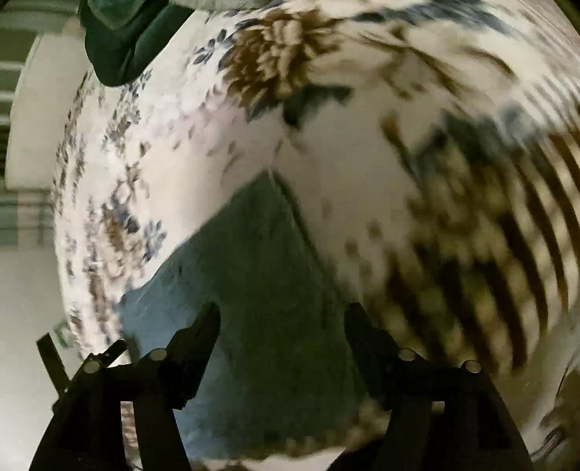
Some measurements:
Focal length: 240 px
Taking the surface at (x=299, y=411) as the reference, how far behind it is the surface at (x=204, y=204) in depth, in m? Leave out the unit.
0.053
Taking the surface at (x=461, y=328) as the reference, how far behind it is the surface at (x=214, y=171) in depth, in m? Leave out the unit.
0.097
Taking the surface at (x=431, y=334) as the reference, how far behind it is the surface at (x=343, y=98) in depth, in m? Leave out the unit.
0.032
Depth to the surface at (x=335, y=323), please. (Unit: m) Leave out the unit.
0.161
